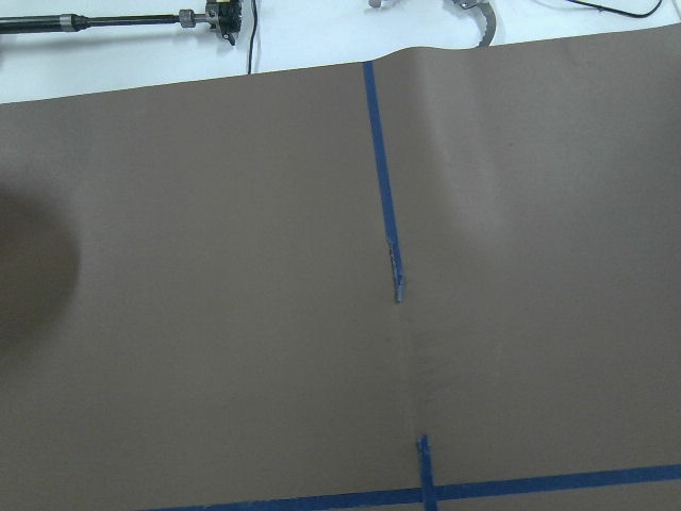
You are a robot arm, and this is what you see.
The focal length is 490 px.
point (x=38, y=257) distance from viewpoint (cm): 45.3
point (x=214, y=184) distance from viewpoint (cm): 46.4
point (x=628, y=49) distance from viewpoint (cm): 48.0
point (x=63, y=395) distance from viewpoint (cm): 40.7
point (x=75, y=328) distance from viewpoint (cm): 42.6
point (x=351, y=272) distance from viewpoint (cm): 42.4
